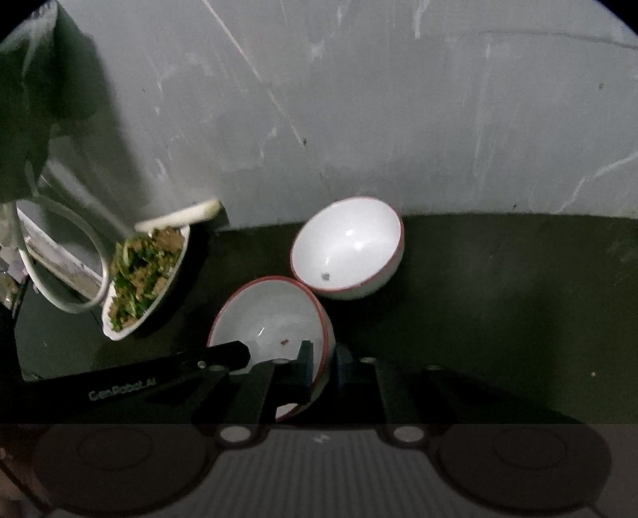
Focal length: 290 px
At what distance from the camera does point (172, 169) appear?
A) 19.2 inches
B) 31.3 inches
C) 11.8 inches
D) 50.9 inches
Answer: C)
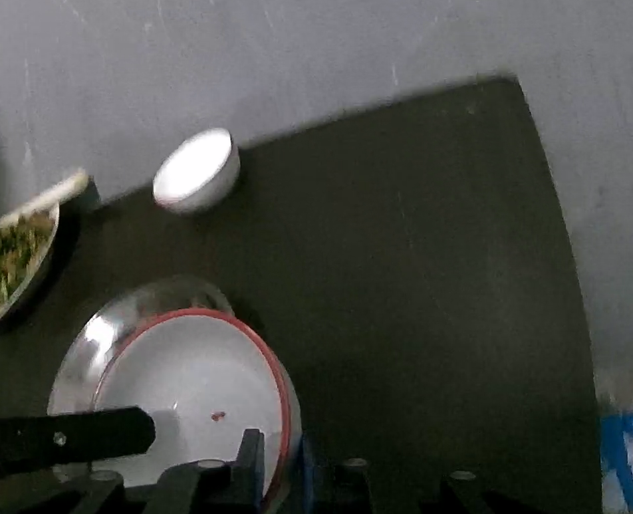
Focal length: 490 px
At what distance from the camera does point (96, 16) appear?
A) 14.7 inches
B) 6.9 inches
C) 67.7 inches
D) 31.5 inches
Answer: A)
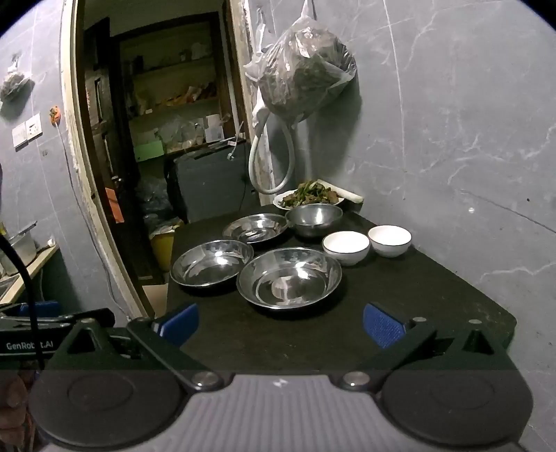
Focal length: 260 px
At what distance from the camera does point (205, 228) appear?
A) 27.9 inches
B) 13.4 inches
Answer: A)
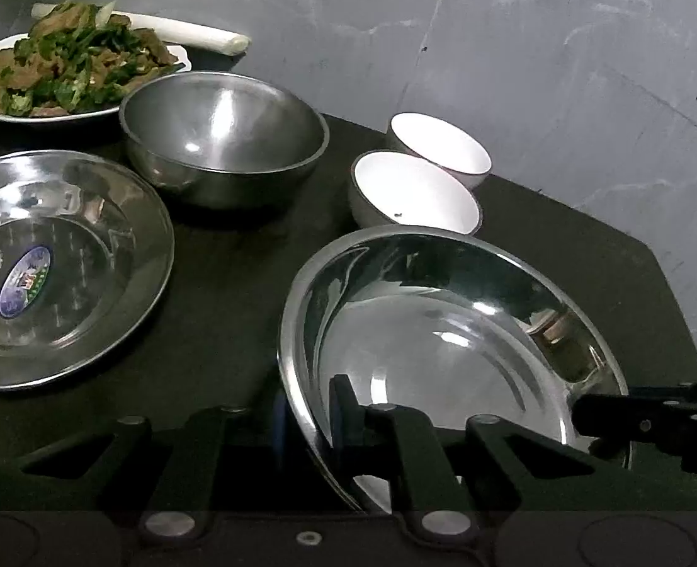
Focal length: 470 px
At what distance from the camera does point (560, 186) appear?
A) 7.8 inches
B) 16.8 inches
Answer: B)
